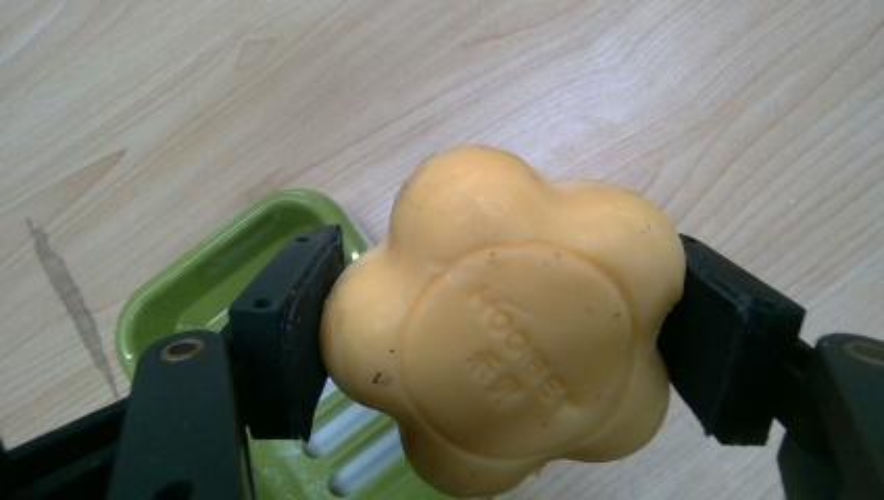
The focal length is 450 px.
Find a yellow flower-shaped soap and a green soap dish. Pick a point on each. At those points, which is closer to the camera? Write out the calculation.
Yellow flower-shaped soap: at (493, 317), depth ≈ 6.6 cm
Green soap dish: at (349, 465), depth ≈ 17.6 cm
Depths: 6.6 < 17.6
Closer: yellow flower-shaped soap
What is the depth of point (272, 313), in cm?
6.6
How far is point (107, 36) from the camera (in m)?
0.214
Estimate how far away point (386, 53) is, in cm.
20.3
